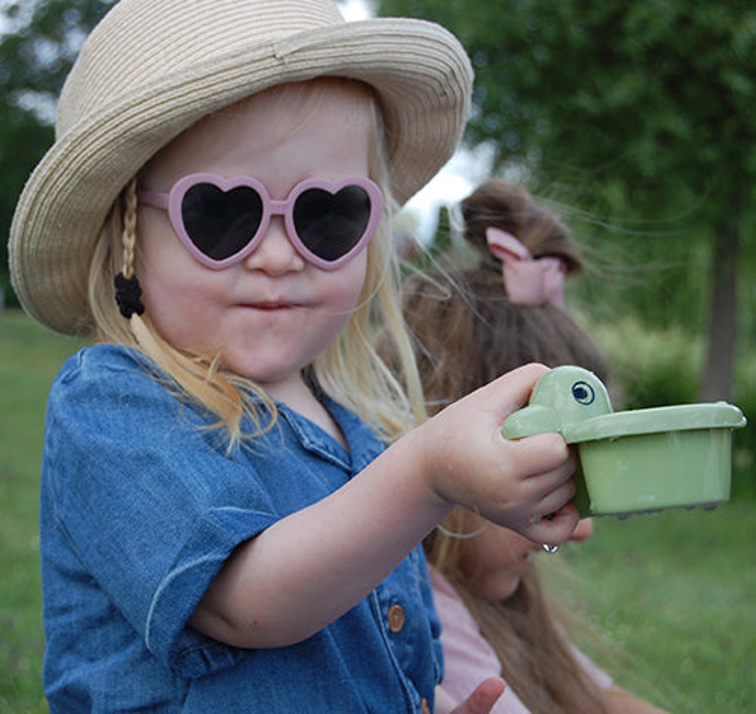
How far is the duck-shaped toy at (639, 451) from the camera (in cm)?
61.1
